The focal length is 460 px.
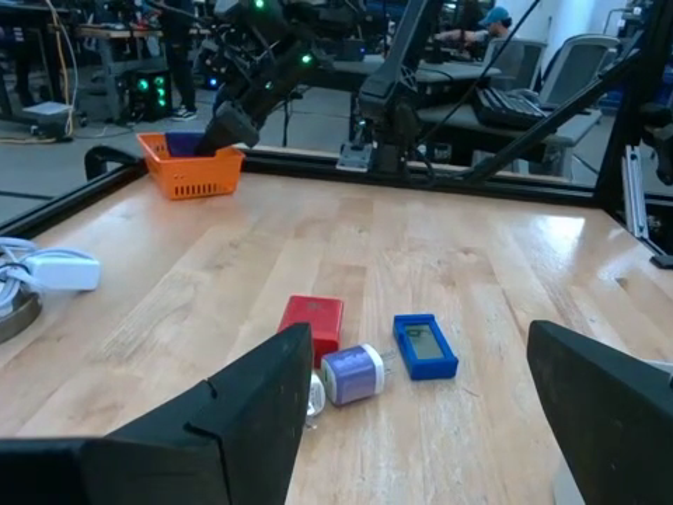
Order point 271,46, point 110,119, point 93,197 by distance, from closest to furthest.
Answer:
1. point 271,46
2. point 93,197
3. point 110,119

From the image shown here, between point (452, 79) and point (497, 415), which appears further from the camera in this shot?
point (452, 79)

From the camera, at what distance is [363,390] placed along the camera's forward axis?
30.4cm

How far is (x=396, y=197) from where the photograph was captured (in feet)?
2.29

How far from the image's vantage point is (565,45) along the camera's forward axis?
1.58 metres

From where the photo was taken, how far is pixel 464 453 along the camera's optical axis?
27.3cm

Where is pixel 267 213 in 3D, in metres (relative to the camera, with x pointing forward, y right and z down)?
(0.607, -0.089, -0.050)

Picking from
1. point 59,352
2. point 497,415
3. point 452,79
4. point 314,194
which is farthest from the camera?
point 452,79

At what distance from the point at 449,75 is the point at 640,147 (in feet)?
1.95

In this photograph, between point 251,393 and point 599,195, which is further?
point 599,195

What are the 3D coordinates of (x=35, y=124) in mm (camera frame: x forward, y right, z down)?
(3928, -2450, -1050)

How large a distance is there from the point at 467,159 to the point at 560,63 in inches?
34.75

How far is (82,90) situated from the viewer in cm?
426.5

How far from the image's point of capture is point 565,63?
1.57 m

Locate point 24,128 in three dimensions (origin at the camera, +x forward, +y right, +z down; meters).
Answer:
(3.969, -2.564, -1.025)

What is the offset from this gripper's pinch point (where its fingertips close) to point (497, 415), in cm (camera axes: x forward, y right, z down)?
(19.4, 9.1, 9.2)

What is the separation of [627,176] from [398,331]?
1.760 feet

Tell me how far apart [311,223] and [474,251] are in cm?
20.7

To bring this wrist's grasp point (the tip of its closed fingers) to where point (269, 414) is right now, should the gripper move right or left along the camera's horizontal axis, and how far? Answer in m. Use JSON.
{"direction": "left", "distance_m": 0.031}

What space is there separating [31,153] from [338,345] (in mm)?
4120

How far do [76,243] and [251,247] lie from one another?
0.18m

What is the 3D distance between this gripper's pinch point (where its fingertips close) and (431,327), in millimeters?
264

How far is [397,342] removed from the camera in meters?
0.36

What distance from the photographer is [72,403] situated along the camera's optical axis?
302mm

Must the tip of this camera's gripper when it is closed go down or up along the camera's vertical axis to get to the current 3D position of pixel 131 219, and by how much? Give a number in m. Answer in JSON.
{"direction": "up", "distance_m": 0.059}

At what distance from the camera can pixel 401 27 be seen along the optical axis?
666mm

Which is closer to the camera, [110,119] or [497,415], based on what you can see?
[497,415]
